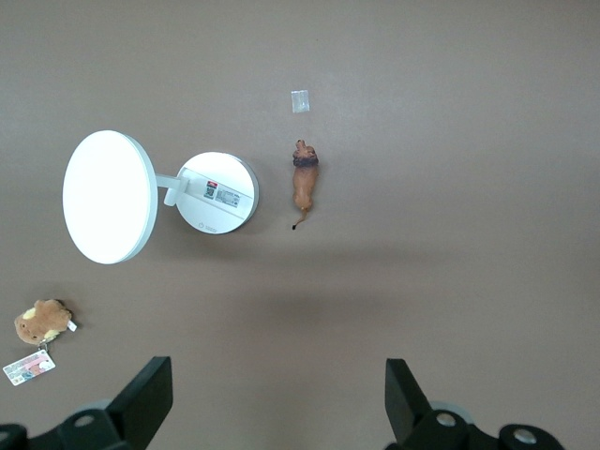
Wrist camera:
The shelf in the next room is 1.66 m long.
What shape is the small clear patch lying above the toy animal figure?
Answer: Roughly rectangular
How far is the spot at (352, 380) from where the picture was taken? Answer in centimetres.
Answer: 58.4 cm
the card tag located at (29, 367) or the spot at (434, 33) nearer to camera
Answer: the spot at (434, 33)
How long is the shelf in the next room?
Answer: The shelf in the next room is 1.66 m long.
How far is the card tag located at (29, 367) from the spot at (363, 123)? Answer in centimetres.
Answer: 68.2 cm
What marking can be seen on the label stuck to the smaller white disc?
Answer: The label has a black square code printed on it.
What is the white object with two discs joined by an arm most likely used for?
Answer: Standing up as a mirror or lamp
